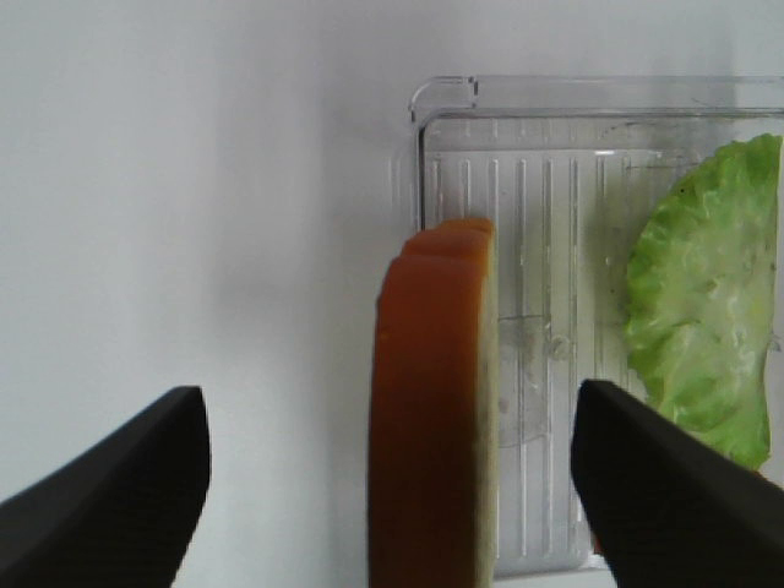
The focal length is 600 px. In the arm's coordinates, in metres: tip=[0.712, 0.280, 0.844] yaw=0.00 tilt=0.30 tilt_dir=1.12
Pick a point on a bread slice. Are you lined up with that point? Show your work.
Bread slice: pixel (434, 404)
Going straight down, the gripper lands at: (389, 426)
Offset right in the picture ≈ 0.005 m
Offset up in the picture ≈ 0.009 m
Picture right, in the arm's axes = (cos(yaw), sin(yaw)) = (cos(0.00), sin(0.00)) = (1.000, 0.000)
Picture up, in the arm's axes = (-sin(yaw), cos(yaw)) = (0.000, 1.000)
Move = offset right × picture right + offset up × picture up = 0.005 × (1.000, 0.000) + 0.009 × (0.000, 1.000) = (0.005, 0.009) m
New position = tip + move = (0.712, 0.280) + (0.005, 0.009) = (0.717, 0.289) m
Distance to move = √(0.005² + 0.009²) = 0.010 m
Lined up (within 0.02 m)? 0.010 < 0.02, so yes
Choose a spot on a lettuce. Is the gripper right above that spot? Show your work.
Lettuce: pixel (701, 272)
Going straight down, the gripper lands at: (389, 426)
Offset right in the picture ≈ 0.109 m
Offset up in the picture ≈ 0.025 m
Picture right, in the arm's axes = (cos(yaw), sin(yaw)) = (cos(0.00), sin(0.00)) = (1.000, 0.000)
Picture up, in the arm's axes = (-sin(yaw), cos(yaw)) = (0.000, 1.000)
Move = offset right × picture right + offset up × picture up = 0.109 × (1.000, 0.000) + 0.025 × (0.000, 1.000) = (0.109, 0.025) m
New position = tip + move = (0.712, 0.280) + (0.109, 0.025) = (0.821, 0.305) m
Distance to move = √(0.109² + 0.025²) = 0.112 m
Lined up (within 0.02 m)? 0.112 ≥ 0.02, so no
